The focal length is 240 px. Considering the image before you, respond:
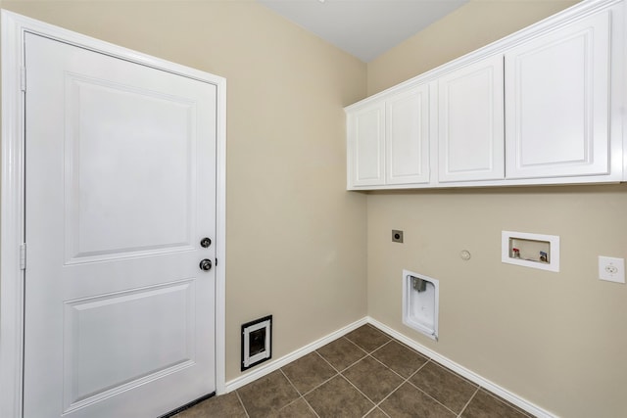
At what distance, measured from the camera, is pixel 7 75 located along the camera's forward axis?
3.37ft

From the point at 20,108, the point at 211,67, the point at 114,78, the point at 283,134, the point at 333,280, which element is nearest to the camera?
the point at 20,108

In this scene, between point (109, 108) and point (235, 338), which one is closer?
point (109, 108)

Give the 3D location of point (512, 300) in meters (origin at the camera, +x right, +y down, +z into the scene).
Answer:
(1.29, 0.59, 1.54)

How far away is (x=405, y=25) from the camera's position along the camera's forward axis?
6.47 ft

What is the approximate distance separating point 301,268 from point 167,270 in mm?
987

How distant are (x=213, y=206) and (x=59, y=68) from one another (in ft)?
3.12

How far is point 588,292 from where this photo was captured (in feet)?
4.20

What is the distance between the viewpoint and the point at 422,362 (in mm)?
1905

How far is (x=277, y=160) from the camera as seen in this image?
1844 mm

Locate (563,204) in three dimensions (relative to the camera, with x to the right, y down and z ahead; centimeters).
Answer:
(141, -3, 134)

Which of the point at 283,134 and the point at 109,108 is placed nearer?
the point at 109,108

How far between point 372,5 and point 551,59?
1.21m

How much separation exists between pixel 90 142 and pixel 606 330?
281cm

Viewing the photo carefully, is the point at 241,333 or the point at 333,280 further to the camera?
the point at 333,280

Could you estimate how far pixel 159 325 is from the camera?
141 cm

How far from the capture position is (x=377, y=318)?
242 cm

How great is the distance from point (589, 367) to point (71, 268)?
108 inches

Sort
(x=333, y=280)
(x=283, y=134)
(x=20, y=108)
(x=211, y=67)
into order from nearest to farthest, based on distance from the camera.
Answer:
(x=20, y=108), (x=211, y=67), (x=283, y=134), (x=333, y=280)

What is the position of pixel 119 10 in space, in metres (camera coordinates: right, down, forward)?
(-1.02, -1.05, 1.25)

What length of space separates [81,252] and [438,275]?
232 centimetres

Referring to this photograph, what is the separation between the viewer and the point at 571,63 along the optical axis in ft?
3.65

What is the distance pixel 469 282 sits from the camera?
5.74ft
